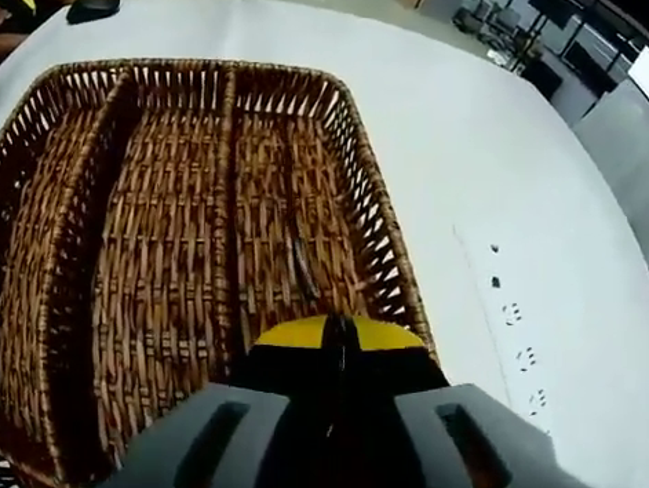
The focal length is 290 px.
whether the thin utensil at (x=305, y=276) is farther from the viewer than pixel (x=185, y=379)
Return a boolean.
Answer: true
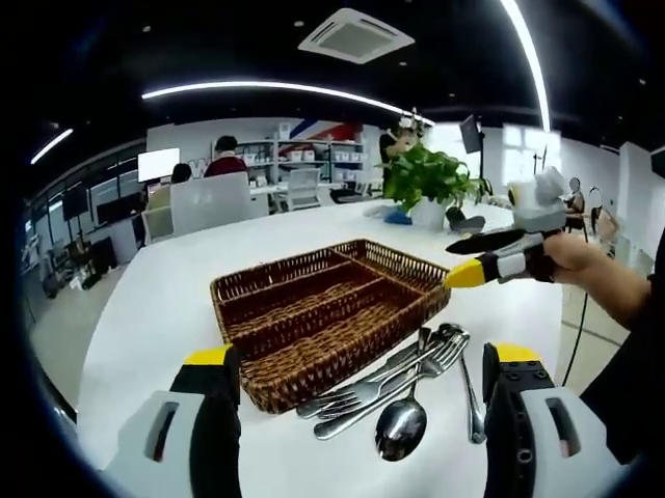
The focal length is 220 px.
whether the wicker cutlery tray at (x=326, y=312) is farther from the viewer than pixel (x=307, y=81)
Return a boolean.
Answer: false
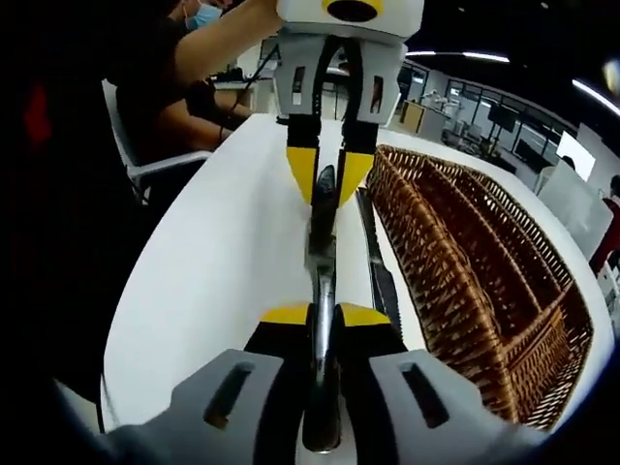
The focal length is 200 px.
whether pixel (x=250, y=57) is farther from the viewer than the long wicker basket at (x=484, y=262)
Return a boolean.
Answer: true
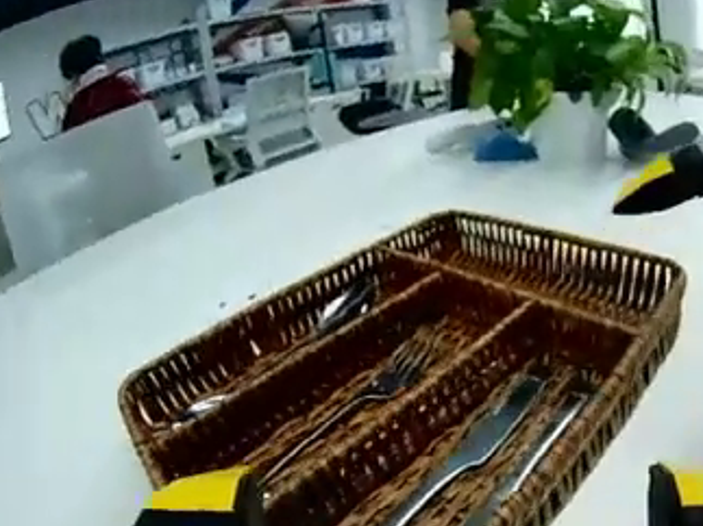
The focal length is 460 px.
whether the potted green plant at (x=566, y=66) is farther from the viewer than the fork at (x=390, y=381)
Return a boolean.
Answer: true
